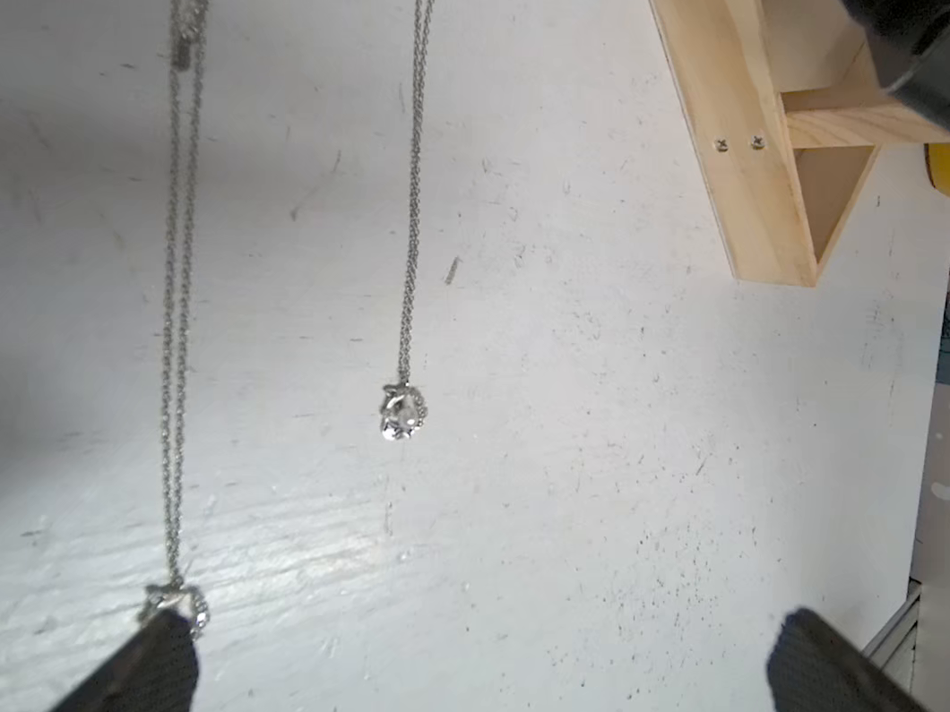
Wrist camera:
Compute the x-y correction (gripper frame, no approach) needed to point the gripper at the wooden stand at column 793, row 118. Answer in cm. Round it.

right by 12 cm; up by 4 cm

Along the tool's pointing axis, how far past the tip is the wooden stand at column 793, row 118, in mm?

178 mm

